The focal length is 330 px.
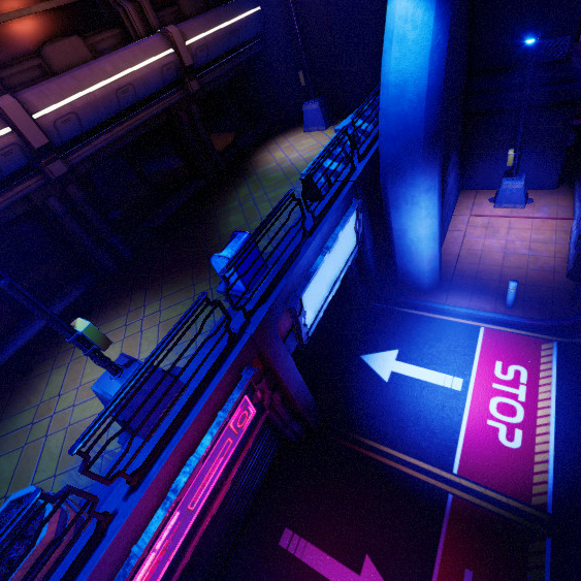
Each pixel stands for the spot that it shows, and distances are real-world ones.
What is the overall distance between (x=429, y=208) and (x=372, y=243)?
215 cm

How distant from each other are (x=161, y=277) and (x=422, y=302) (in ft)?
27.1

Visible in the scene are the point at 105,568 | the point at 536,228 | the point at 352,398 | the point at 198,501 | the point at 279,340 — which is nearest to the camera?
the point at 105,568

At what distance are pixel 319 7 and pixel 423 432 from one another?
1385 cm

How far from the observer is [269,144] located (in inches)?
532

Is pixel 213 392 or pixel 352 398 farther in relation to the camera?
pixel 352 398

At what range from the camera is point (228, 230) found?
9.65 meters

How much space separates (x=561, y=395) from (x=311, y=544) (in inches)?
276

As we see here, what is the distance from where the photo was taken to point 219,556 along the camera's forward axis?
799cm

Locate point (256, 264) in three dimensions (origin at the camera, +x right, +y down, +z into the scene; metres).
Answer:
(-0.75, -0.59, 7.31)

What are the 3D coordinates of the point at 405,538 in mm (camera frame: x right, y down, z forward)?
(2477, 5312, 7359)

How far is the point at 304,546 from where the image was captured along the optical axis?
25.6 ft

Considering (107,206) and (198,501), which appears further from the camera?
(107,206)

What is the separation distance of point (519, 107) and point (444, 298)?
746cm

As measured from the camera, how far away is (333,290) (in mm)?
8449

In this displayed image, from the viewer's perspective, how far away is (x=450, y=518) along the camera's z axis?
7.34 metres

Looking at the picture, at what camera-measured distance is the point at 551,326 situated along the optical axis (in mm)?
9302

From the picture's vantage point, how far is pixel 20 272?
8.40m

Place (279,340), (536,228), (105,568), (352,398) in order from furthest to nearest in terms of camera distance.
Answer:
(536,228) → (352,398) → (279,340) → (105,568)

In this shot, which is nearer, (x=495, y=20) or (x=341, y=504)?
(x=341, y=504)

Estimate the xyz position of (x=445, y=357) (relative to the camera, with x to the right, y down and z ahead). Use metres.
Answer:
(4.57, 1.94, 9.78)

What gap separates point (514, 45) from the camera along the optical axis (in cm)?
1055

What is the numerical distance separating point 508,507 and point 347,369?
4838 millimetres
